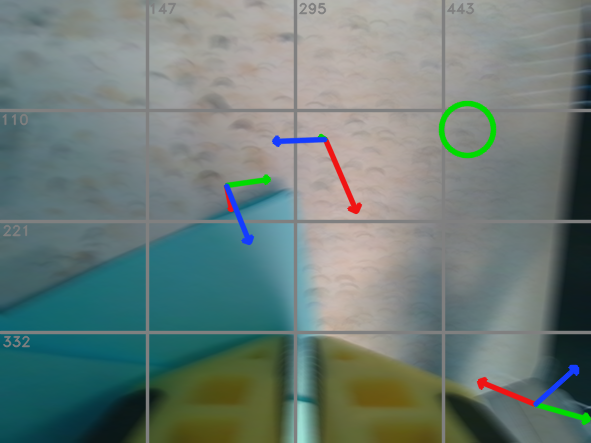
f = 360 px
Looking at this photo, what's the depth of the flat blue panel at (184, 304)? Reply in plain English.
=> Somewhere near 0.07 m.
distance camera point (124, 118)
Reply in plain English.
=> Approximately 0.06 m.
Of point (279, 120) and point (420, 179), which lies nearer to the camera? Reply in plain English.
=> Point (279, 120), I think.
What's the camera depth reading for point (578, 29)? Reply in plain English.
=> Close to 0.36 m.
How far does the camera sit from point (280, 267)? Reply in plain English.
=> The depth is 0.09 m.
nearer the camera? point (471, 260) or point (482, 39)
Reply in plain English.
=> point (482, 39)
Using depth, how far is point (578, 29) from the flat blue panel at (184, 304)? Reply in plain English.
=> It's about 0.46 m.
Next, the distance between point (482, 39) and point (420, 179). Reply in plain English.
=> Around 0.09 m.
